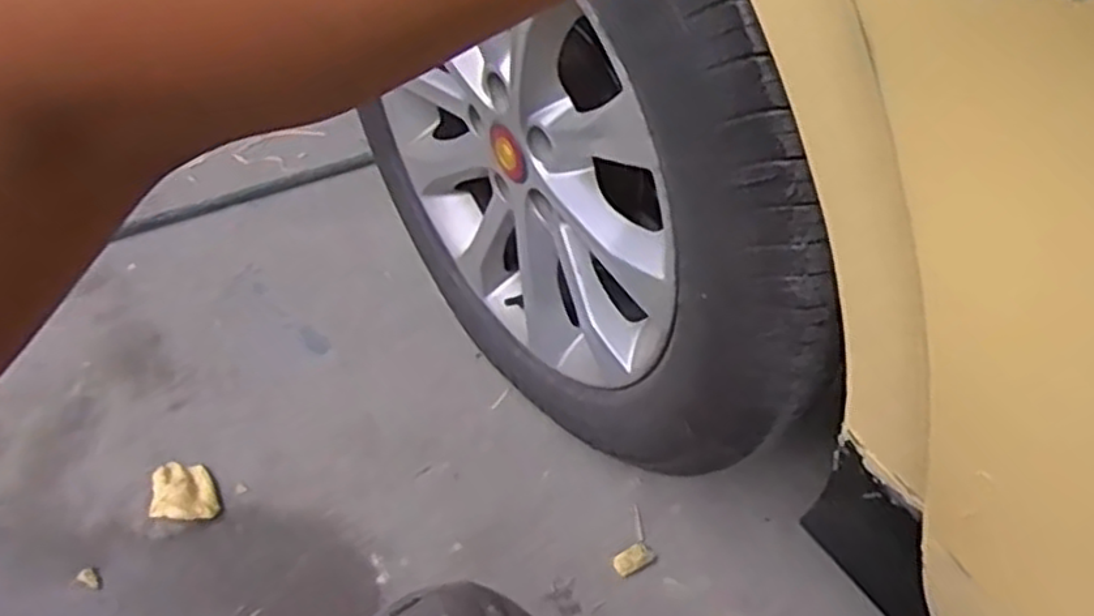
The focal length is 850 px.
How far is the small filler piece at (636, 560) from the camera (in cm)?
90.2
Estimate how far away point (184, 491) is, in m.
0.878
